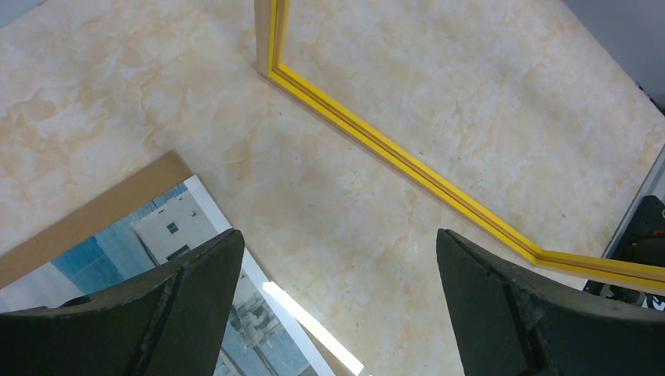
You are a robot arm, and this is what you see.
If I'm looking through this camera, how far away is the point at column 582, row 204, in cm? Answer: 49.0 centimetres
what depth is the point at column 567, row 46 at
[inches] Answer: 20.7 inches
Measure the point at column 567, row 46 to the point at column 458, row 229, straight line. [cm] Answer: 35.8 centimetres
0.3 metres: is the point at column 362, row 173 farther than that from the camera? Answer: yes
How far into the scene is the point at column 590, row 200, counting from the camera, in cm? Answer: 49.5 centimetres
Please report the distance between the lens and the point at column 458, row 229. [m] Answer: 0.430 metres
